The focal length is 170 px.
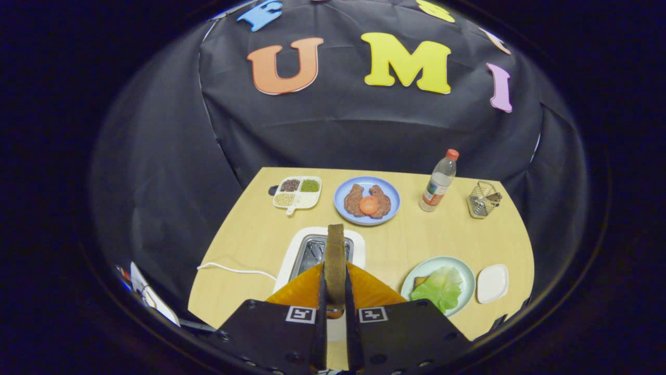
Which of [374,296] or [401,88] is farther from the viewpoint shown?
[401,88]

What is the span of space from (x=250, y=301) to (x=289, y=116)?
0.712 metres

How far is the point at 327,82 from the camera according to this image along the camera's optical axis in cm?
51.1

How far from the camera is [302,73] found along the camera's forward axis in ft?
1.562

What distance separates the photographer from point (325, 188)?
583 mm

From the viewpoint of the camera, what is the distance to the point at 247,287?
30.7 cm

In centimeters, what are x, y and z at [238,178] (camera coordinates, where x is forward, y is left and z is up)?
(83.1, 56.6, 7.9)

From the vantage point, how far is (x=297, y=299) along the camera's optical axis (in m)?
0.078

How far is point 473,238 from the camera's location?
0.371m

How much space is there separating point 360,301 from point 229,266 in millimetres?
446

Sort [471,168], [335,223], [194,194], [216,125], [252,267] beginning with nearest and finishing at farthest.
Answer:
[252,267] → [335,223] → [194,194] → [216,125] → [471,168]

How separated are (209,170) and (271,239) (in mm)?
511

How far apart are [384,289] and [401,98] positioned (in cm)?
69.9

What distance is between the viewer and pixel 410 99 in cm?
52.7

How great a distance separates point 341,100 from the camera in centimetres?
57.0

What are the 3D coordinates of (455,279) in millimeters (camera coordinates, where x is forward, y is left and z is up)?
(269, -283, -245)

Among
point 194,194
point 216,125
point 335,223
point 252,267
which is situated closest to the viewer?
point 252,267

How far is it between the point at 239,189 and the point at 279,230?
1.739ft

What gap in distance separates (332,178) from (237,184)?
0.543 meters

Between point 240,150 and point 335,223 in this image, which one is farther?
point 240,150

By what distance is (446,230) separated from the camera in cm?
41.8

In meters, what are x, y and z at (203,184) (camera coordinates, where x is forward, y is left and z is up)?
(0.573, 0.607, 0.033)

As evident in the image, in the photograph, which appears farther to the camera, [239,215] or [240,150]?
[240,150]
